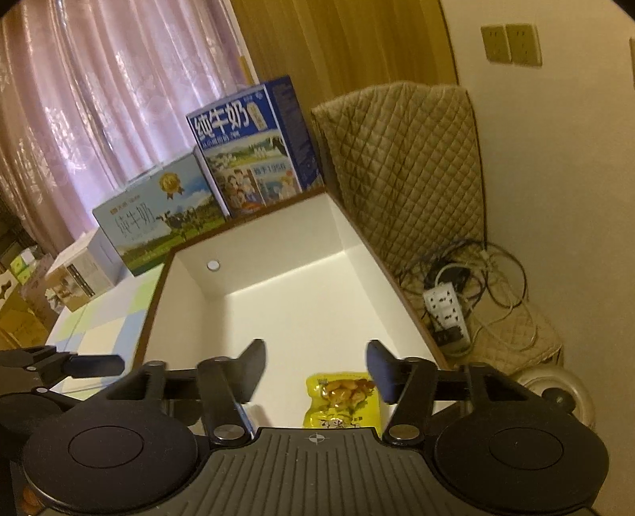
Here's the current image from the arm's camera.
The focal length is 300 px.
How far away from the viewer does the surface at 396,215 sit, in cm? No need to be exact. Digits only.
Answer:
74
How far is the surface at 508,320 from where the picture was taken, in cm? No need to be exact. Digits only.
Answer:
62
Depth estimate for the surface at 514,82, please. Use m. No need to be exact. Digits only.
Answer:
0.45
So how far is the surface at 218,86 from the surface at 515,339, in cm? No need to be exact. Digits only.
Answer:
153
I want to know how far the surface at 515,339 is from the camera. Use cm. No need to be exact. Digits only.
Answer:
57
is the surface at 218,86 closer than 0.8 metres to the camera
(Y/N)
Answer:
N
